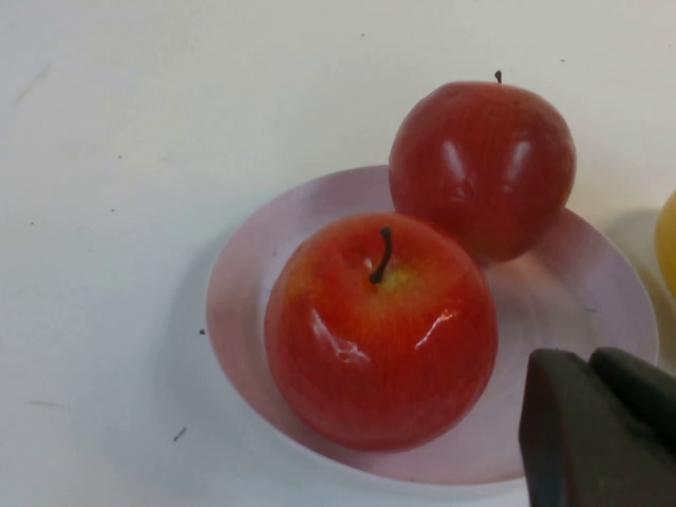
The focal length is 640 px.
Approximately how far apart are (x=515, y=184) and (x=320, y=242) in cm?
8.7

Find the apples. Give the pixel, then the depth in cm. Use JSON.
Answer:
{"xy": [379, 332], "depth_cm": 18.7}

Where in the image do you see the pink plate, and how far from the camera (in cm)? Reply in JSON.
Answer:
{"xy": [592, 307], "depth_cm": 28.2}

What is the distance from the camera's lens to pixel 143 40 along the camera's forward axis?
49.9 centimetres

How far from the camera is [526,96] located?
0.257 meters

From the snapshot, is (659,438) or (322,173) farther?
(322,173)

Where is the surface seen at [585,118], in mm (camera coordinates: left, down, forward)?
(-159, -91, 407)

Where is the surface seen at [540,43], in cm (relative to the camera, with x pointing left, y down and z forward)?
(-15.7, -16.7, 49.0)

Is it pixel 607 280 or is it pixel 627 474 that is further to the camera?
pixel 607 280

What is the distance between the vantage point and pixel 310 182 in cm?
32.1

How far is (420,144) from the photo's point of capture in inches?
10.13

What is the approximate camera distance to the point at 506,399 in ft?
0.820

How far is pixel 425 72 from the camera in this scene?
0.459 metres

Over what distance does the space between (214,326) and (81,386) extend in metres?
0.058

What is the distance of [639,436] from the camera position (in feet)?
0.268

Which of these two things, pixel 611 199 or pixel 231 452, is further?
pixel 611 199

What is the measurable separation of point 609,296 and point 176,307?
19.2cm

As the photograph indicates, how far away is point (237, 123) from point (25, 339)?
19.4 cm

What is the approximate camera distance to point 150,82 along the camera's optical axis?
1.478ft
